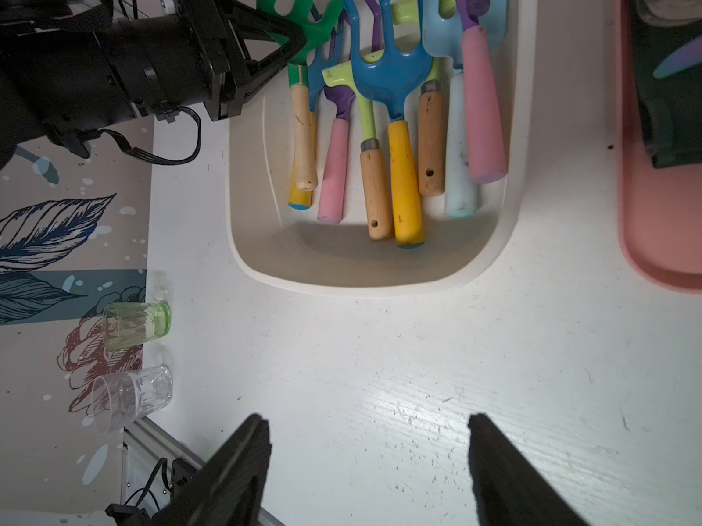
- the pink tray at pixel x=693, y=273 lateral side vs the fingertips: right
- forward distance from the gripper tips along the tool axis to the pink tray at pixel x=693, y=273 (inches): 3.9
